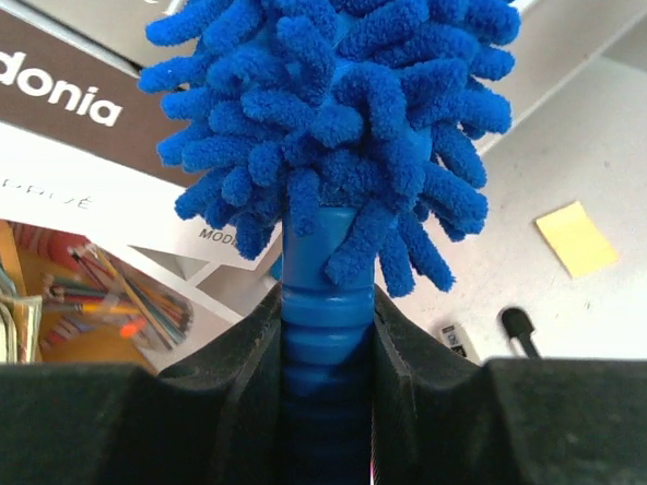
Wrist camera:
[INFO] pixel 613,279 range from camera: 44 cm.
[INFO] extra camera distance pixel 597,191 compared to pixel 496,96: 39 cm.
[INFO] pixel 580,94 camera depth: 56 cm.
